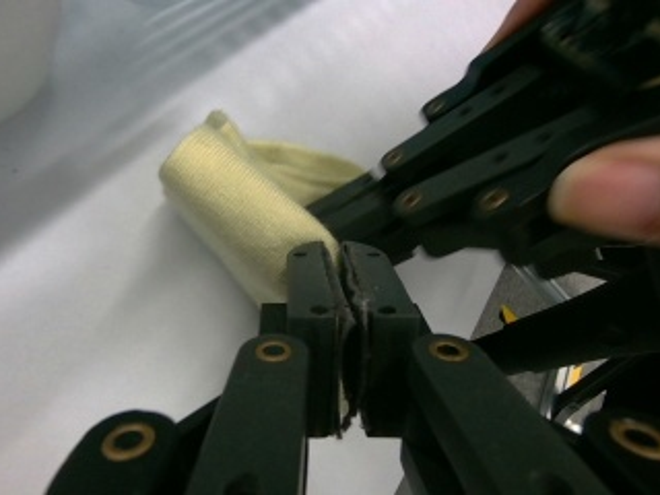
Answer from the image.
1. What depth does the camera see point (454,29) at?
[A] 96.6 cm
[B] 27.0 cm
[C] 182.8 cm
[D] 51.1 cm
[B] 27.0 cm
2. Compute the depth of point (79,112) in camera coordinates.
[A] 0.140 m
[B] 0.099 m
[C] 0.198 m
[A] 0.140 m
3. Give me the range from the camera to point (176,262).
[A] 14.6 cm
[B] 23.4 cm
[A] 14.6 cm
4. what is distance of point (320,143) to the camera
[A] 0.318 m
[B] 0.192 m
[B] 0.192 m
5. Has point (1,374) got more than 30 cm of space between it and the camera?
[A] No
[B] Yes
[A] No
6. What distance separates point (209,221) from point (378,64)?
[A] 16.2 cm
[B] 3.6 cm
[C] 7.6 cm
[A] 16.2 cm
